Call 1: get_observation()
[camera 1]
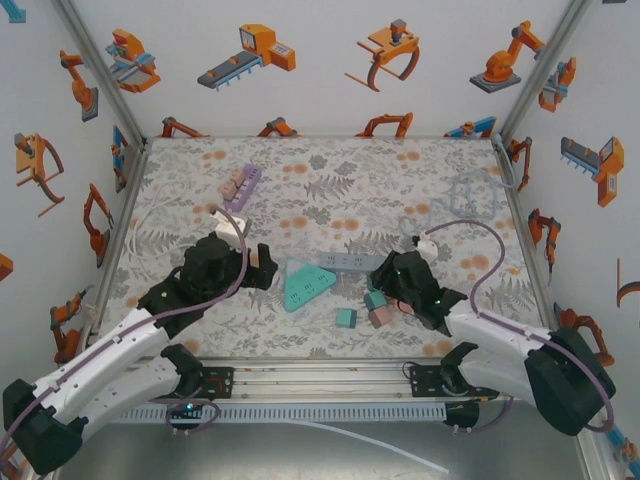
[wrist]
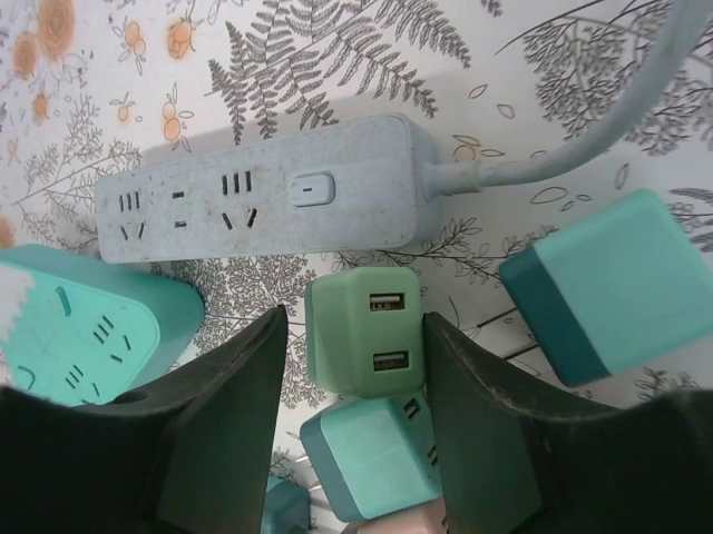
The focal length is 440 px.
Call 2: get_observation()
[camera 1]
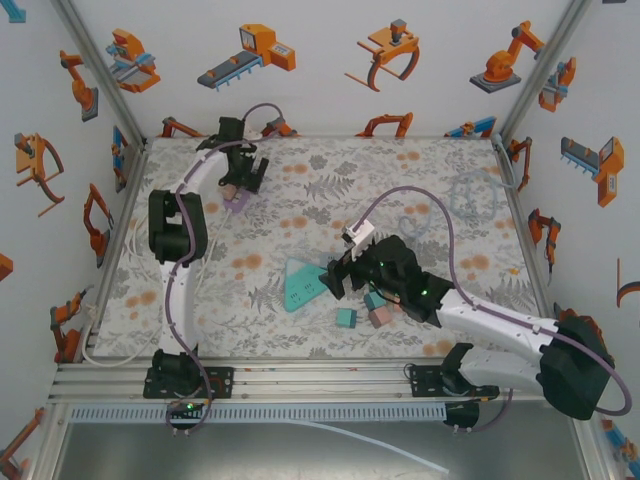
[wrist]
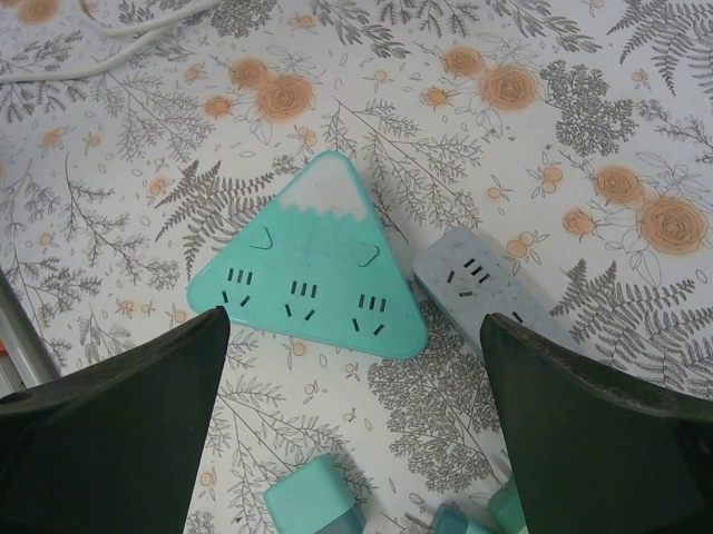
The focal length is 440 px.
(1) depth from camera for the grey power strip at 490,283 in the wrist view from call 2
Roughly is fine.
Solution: Approx. 0.26 meters
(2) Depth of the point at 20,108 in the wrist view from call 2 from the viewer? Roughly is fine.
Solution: Approx. 0.38 meters
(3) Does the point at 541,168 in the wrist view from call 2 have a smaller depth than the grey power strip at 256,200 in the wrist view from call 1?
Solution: No
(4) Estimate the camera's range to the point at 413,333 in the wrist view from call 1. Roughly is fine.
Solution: Approx. 0.14 meters
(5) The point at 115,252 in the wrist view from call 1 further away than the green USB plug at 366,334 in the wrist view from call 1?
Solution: Yes
